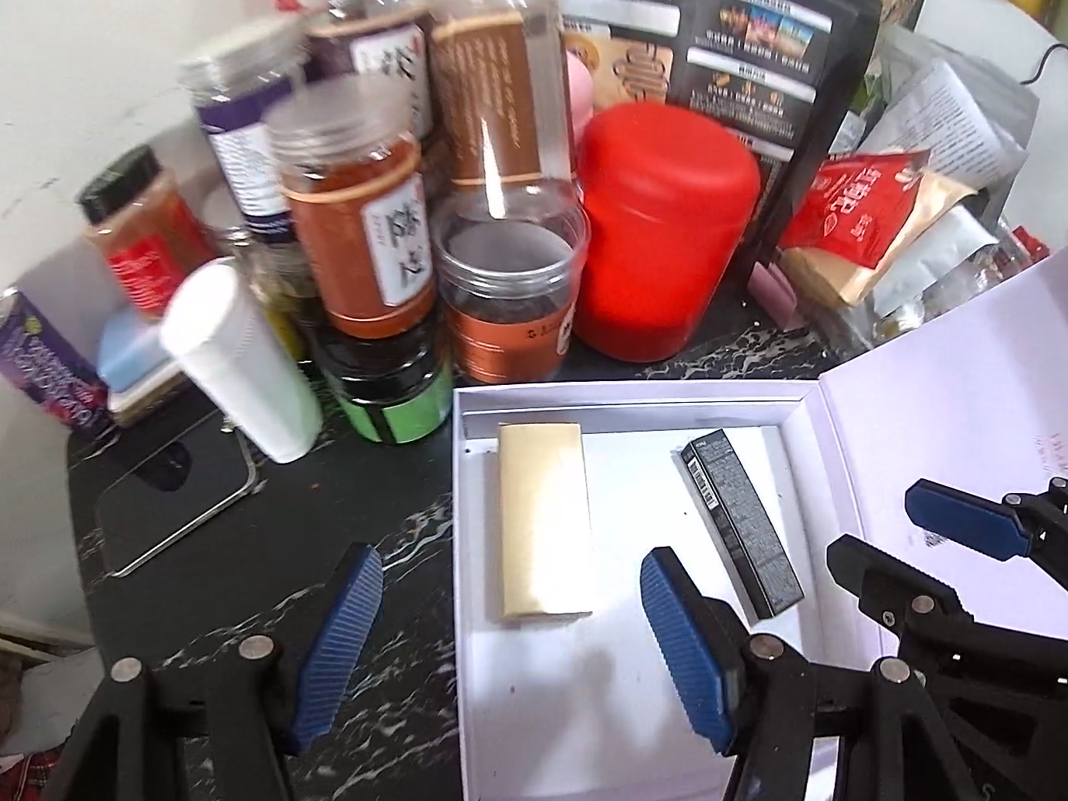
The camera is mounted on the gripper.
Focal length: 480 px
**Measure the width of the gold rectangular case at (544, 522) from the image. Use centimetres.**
The real width of the gold rectangular case at (544, 522) is roughly 4.4 centimetres.

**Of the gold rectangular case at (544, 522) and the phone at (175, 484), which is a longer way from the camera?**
Between the gold rectangular case at (544, 522) and the phone at (175, 484), the object deeper in the scene is the phone.

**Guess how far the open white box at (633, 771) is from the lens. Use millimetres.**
From the lens, the open white box at (633, 771) is about 201 millimetres away.

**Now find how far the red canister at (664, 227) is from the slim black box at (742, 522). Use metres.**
The distance separating the slim black box at (742, 522) and the red canister at (664, 227) is roughly 0.166 metres.

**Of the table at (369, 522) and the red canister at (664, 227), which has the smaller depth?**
Looking at the table at (369, 522) and the red canister at (664, 227), the camera sits closer to the red canister.

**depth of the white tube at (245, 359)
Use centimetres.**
The estimated depth of the white tube at (245, 359) from the camera is 20.2 centimetres.

